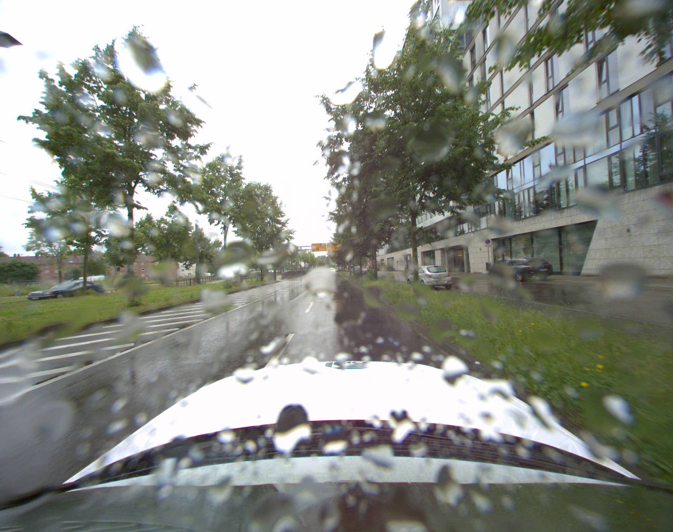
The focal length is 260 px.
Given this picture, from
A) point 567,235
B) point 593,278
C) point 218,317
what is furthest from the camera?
point 567,235

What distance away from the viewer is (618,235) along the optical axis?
14344mm

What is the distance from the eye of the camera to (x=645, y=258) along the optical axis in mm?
13115

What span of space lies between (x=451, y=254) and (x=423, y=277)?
27.2m

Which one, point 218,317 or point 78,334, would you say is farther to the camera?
point 218,317

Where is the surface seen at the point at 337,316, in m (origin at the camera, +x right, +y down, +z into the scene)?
(0.17, 10.78, 55.02)

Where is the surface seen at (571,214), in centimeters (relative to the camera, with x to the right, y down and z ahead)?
(1611, -347, 1714)

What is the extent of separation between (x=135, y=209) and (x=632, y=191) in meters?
24.2

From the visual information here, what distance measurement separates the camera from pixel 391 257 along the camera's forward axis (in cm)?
6917

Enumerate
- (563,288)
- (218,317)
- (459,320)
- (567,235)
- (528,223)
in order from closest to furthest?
(459,320) < (218,317) < (563,288) < (567,235) < (528,223)

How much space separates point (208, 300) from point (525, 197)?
1001 inches

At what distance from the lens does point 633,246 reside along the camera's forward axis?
13599mm

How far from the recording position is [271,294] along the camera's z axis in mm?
17004

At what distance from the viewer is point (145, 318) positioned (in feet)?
29.4

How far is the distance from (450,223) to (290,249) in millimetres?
29775

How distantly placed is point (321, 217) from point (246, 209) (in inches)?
508

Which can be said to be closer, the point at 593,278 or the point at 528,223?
the point at 593,278

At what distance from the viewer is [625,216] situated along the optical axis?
13940 millimetres

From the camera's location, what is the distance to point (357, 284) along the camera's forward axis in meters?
21.8

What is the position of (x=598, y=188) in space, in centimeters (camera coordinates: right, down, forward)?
(1651, -482, 1566)

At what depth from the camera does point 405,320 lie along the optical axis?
7092mm

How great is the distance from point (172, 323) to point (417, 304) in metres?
7.35
